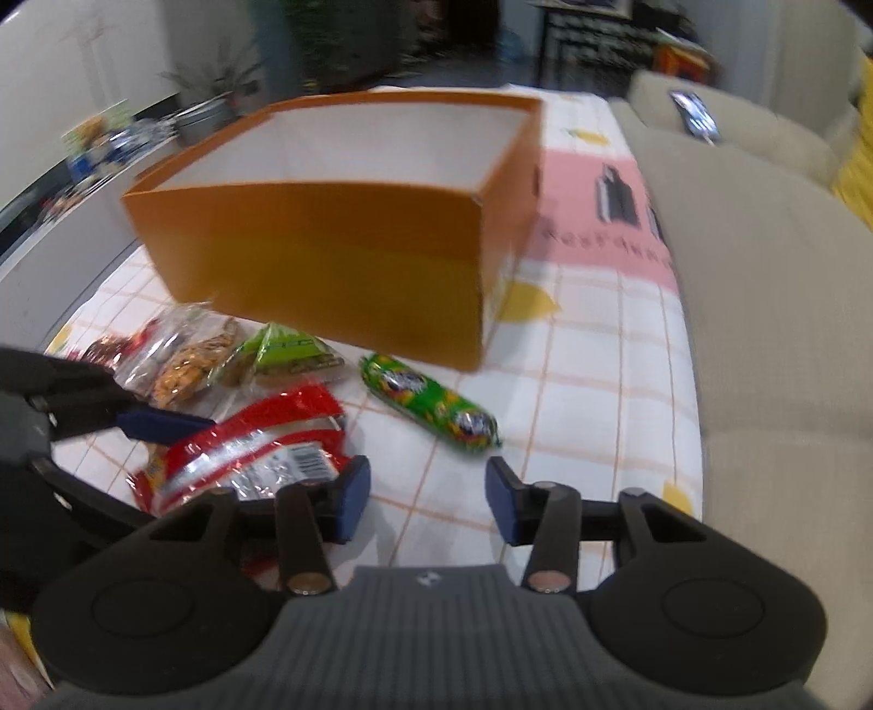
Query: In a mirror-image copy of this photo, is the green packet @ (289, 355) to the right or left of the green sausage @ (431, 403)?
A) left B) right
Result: B)
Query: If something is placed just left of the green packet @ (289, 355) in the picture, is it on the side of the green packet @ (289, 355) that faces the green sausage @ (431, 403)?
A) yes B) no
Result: B)
